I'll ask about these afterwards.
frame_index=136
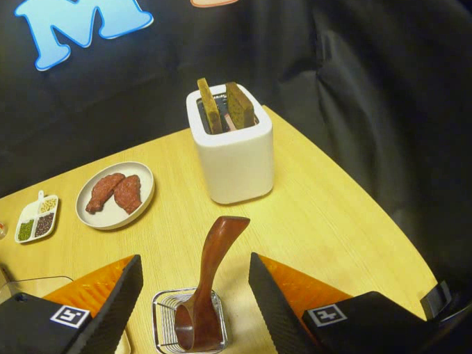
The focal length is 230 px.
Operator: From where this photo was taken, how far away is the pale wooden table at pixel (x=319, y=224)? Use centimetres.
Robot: Roughly 35.2 cm
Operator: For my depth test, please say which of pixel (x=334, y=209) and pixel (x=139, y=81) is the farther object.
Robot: Pixel (x=139, y=81)
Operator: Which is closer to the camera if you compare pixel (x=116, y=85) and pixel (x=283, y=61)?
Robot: Pixel (x=116, y=85)
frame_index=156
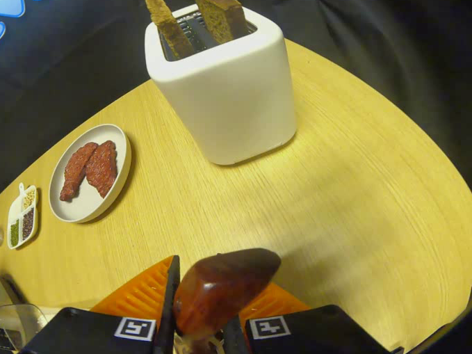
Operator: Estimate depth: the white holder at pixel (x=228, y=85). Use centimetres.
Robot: Roughly 16.6 cm
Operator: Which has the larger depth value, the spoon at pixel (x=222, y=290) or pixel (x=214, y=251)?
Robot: Pixel (x=214, y=251)
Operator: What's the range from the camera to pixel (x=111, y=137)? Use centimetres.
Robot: Roughly 35.3 cm
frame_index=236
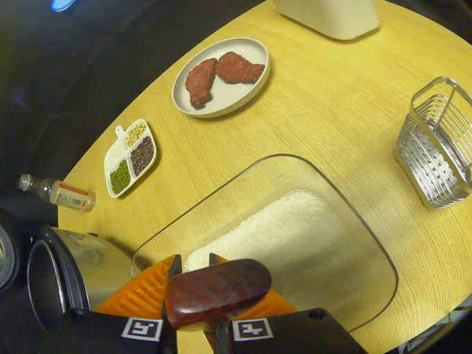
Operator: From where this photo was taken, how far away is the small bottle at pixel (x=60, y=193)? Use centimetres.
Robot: Roughly 37.1 cm
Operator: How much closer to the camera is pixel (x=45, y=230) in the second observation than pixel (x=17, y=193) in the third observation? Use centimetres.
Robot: 22.4 cm
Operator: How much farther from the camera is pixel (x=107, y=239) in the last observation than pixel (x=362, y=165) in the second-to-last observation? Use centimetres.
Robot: 16.5 cm
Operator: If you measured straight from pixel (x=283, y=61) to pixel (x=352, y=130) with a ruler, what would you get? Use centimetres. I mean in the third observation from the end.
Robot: Roughly 36.7 cm
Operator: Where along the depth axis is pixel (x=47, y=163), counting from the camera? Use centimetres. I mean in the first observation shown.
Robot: Roughly 53.2 cm
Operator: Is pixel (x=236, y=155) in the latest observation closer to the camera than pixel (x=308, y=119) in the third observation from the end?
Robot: Yes
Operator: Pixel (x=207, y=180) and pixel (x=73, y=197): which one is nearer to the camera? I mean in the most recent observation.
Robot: Pixel (x=207, y=180)
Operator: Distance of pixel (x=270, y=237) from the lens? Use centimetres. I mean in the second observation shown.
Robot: Roughly 22.5 cm
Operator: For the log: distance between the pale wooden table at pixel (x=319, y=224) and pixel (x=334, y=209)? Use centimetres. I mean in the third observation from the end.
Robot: Roughly 4.6 cm
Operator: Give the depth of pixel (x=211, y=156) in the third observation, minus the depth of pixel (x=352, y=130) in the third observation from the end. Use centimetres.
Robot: -38.2 cm
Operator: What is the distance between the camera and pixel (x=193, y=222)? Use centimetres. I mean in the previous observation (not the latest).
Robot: Roughly 25.6 cm
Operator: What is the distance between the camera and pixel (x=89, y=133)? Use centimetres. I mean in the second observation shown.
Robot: Roughly 36.3 cm
